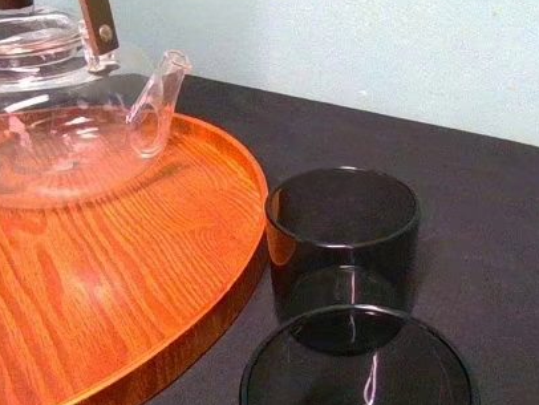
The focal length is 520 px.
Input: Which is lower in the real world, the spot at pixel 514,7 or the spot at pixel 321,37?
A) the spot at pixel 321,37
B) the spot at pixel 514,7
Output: A
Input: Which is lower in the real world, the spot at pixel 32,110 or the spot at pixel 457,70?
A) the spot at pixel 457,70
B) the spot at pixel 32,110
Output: A
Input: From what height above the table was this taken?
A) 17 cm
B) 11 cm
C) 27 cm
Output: A
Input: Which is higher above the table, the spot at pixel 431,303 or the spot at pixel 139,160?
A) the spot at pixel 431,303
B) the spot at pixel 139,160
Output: B
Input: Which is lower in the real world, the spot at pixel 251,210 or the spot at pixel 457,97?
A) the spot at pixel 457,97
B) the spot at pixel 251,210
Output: B
